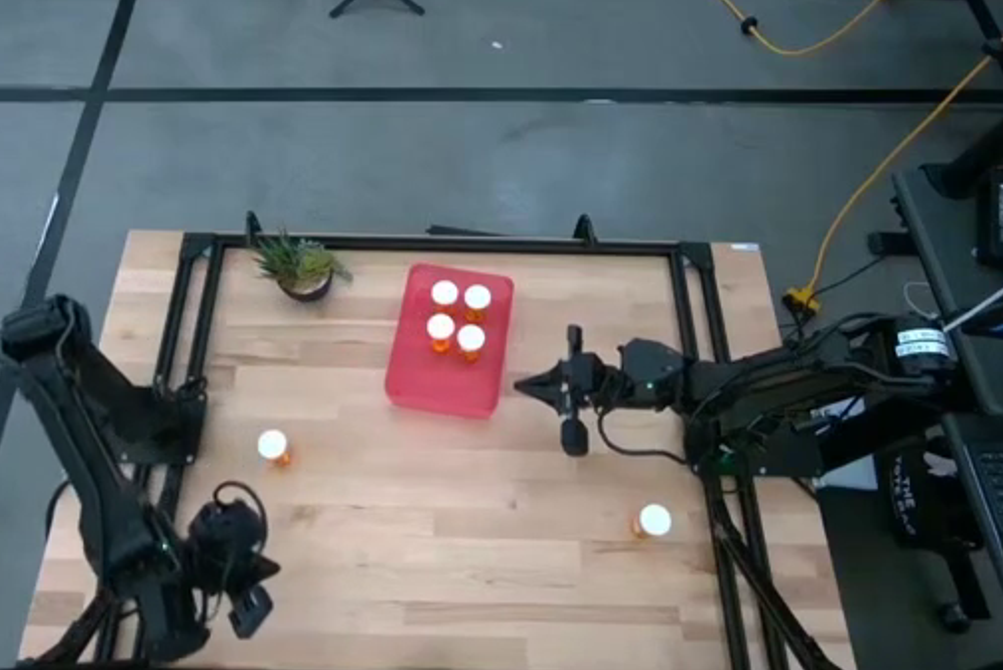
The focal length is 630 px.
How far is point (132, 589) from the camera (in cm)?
64.9
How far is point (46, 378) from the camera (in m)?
0.63
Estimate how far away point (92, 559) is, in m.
0.63
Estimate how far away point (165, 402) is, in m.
0.93
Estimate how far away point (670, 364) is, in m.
0.80
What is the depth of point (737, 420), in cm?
90.3
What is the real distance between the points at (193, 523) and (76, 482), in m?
0.22
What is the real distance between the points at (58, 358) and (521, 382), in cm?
59.3
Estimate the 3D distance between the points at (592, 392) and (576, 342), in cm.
10.4
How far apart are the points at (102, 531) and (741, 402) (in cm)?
82.4
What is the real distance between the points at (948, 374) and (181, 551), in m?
0.84
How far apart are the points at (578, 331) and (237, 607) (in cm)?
58.2
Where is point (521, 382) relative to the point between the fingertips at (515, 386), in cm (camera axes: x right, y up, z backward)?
0.8, 0.6, 0.7
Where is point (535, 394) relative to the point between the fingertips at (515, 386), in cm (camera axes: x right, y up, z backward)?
2.7, -1.0, 1.9
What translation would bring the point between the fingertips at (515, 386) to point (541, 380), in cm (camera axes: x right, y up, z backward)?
3.6, 1.0, 1.8
